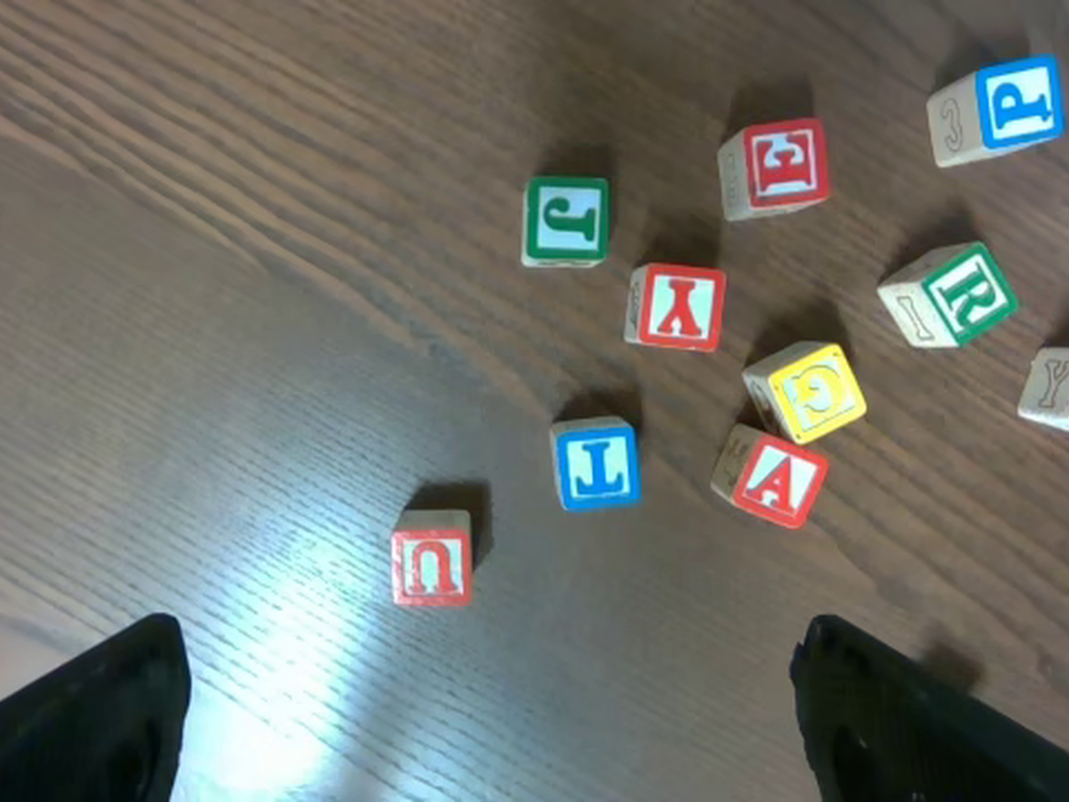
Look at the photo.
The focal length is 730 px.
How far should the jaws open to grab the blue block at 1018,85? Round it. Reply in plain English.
The blue block at 1018,85: about 3 centimetres.
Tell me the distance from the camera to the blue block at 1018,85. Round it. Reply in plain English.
Estimated at 26 centimetres.
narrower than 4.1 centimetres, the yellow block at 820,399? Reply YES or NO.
YES
